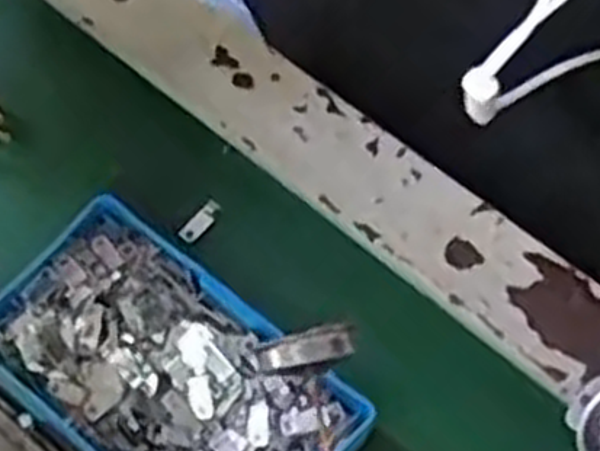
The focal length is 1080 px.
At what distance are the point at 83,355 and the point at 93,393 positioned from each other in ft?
0.041

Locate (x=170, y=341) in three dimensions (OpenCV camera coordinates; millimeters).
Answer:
(-41, 37, 345)

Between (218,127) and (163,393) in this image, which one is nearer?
(163,393)

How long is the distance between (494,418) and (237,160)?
0.123 meters

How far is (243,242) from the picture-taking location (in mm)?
379

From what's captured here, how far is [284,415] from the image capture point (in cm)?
34.1

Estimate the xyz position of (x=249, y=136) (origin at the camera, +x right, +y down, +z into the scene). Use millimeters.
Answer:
(-18, -32, 391)

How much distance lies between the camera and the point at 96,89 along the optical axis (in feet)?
1.332

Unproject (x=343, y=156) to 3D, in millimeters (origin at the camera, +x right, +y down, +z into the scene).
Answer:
(15, -24, 388)

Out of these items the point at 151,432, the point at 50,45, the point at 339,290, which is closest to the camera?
the point at 151,432

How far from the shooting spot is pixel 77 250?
35.0cm

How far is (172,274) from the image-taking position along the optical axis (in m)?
0.351

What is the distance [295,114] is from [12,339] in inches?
5.16

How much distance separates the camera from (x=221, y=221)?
380 millimetres

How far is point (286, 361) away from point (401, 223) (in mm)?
132

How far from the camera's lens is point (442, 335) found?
37.3 centimetres

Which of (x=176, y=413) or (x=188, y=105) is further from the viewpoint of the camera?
(x=188, y=105)

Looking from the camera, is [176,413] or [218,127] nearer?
[176,413]

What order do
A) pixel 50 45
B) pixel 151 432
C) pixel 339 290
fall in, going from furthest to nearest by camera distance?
pixel 50 45, pixel 339 290, pixel 151 432

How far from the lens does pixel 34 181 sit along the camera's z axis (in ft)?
1.271

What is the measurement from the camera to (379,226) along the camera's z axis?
0.379 m

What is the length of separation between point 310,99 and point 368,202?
0.045 metres
